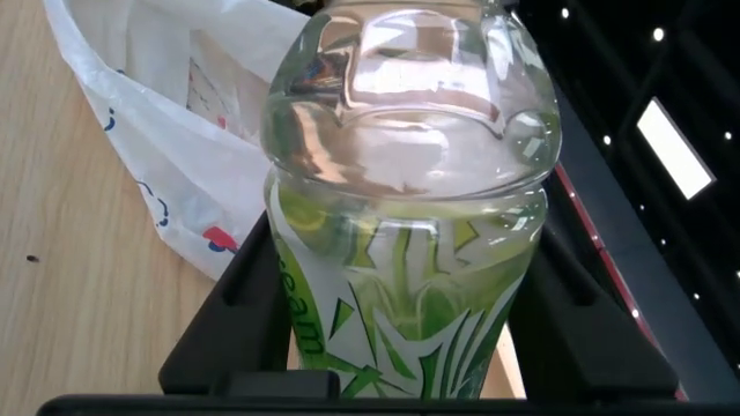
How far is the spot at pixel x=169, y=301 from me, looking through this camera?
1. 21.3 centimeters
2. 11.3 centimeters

1. 21.3 centimeters

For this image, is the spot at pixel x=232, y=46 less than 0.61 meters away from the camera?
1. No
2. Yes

2. Yes

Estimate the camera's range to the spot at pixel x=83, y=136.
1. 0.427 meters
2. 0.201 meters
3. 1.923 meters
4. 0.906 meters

2. 0.201 meters

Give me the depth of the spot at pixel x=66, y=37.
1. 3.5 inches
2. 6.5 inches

2. 6.5 inches

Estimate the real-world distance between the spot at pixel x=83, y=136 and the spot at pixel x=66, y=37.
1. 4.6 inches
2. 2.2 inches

2. 2.2 inches

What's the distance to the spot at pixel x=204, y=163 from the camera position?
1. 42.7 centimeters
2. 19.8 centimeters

2. 19.8 centimeters

